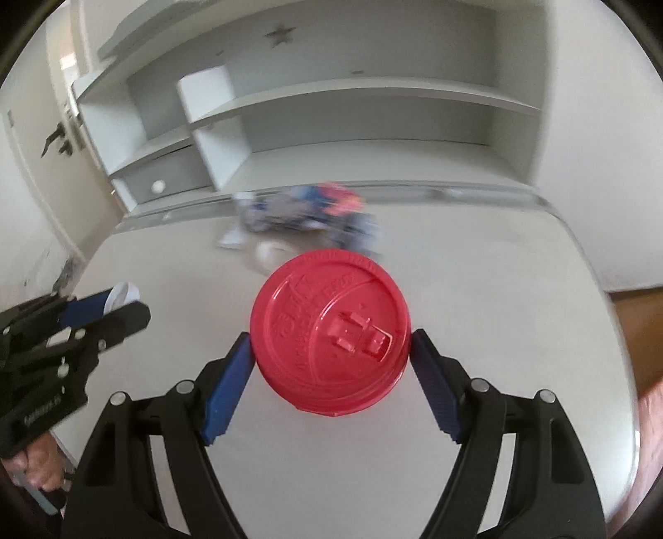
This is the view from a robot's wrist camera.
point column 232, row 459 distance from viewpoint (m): 0.129
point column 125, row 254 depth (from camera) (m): 0.305
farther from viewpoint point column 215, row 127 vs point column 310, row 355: point column 215, row 127
